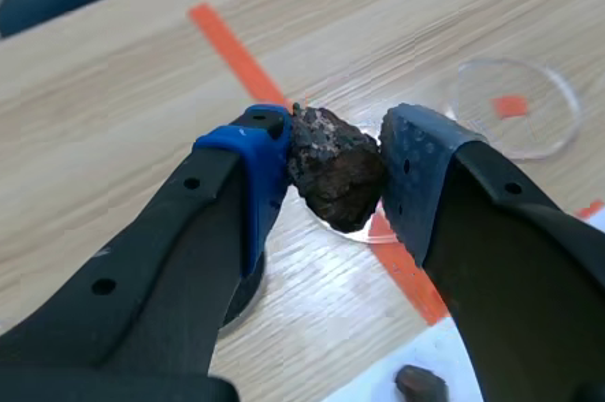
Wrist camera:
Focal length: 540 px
the rough dark brown mineral at (336,168) width across: 2.7 centimeters
the rough dark brown mineral at (336,168) depth (from camera): 13.2 centimeters
